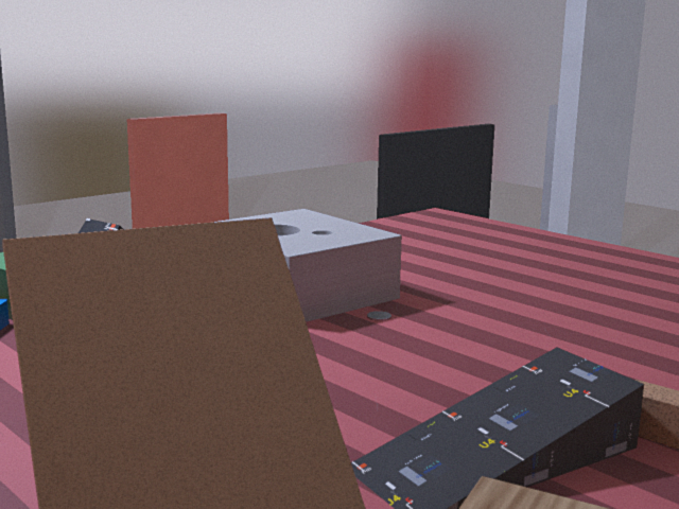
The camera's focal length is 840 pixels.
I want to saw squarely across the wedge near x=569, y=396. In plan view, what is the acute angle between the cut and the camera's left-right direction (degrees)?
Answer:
About 58 degrees.
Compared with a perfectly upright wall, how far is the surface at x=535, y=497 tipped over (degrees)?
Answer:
About 90 degrees.
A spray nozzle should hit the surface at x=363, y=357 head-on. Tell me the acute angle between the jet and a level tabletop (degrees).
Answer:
About 90 degrees.
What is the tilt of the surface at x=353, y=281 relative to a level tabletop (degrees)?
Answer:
About 90 degrees.
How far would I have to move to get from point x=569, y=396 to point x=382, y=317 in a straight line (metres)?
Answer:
About 0.260m.
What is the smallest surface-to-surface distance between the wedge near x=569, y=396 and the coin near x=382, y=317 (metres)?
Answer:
About 0.204m.
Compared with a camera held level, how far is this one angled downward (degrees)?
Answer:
About 15 degrees.
